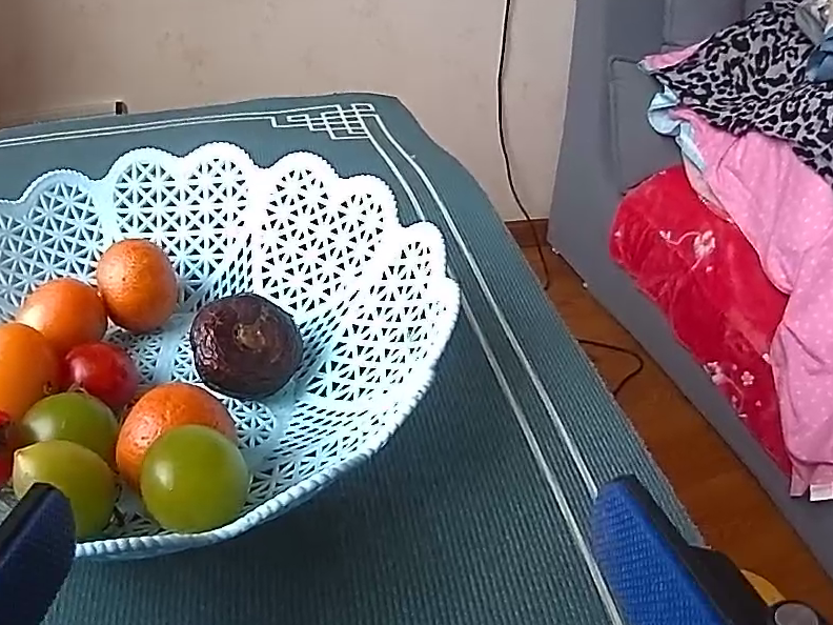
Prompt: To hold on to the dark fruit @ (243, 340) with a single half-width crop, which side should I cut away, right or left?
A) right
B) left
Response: A) right

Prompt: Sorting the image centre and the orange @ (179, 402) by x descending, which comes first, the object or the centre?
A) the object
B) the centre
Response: B) the centre

